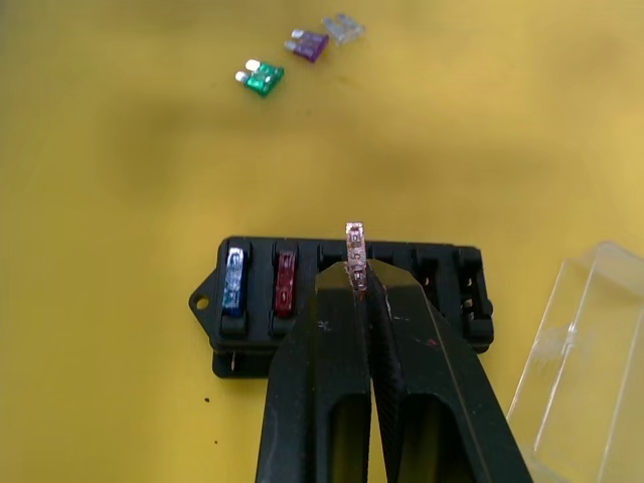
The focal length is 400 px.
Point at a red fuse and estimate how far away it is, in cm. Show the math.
Pixel: (284, 281)
Opposite edges: (282, 316), (287, 251)
Size in pixels = √((287 - 282)² + (316 - 251)²) = 65 px
Actual size ≈ 2.2 cm
Depth = focal length · actual size / size in pixels = 400 · 2.2 / 65 = 13.5 cm
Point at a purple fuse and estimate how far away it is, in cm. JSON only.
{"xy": [309, 42], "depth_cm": 19.7}
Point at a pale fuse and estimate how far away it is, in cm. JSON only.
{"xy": [342, 26], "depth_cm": 20.7}
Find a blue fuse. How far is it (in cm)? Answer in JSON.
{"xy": [233, 277], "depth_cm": 12.7}
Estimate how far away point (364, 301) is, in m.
0.082
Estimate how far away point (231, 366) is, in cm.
13.2
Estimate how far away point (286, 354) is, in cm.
6.6
